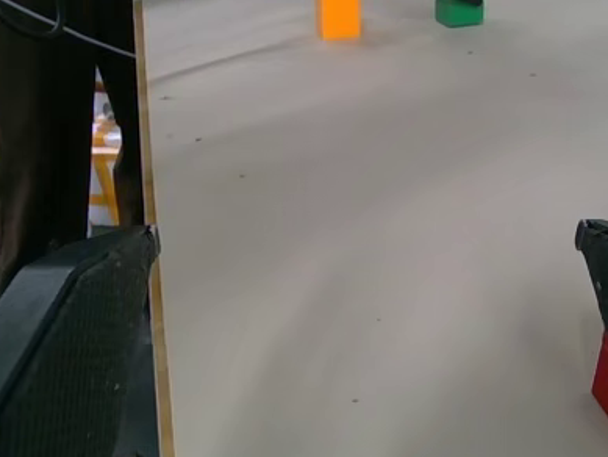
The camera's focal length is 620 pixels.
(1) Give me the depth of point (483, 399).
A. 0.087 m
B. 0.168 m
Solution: B
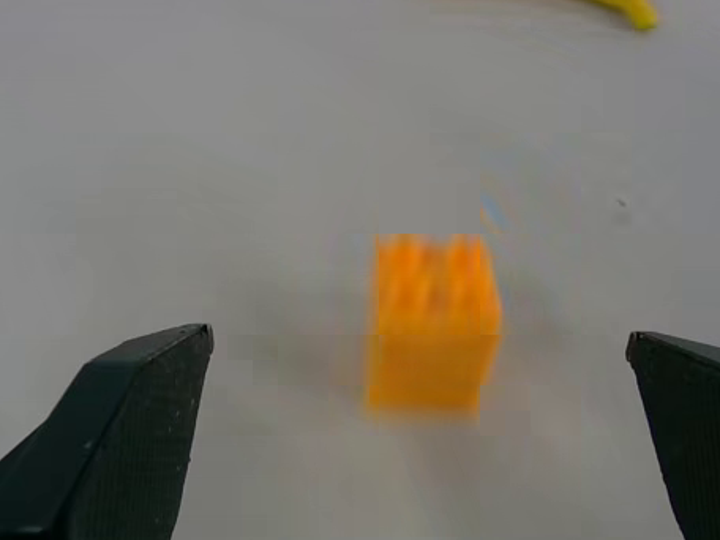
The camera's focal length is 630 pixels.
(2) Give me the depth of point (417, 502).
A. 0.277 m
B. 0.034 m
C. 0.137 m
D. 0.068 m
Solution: C
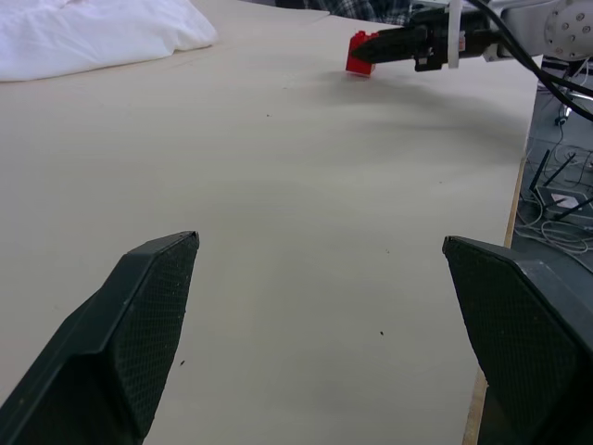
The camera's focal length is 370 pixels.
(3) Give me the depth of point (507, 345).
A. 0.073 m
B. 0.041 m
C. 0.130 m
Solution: A
